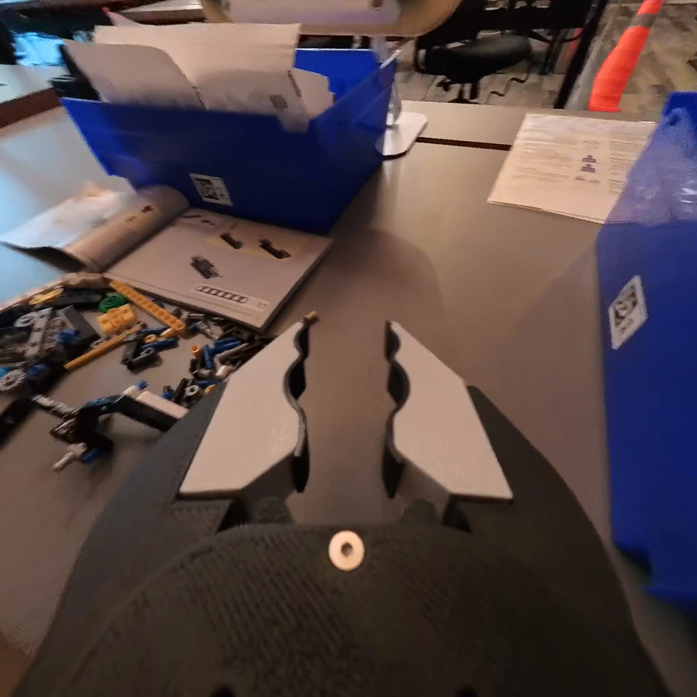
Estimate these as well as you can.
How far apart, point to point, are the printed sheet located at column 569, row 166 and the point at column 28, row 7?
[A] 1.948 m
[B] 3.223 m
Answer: [B] 3.223 m
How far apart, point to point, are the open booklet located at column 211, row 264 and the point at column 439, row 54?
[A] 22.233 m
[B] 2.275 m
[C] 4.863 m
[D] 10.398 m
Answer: [B] 2.275 m
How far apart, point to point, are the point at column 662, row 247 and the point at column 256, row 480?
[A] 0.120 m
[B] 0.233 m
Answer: [B] 0.233 m
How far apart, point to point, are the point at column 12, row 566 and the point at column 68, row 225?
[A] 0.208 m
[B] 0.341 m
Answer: [B] 0.341 m
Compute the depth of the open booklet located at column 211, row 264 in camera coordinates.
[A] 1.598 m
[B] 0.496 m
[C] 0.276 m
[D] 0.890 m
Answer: [C] 0.276 m
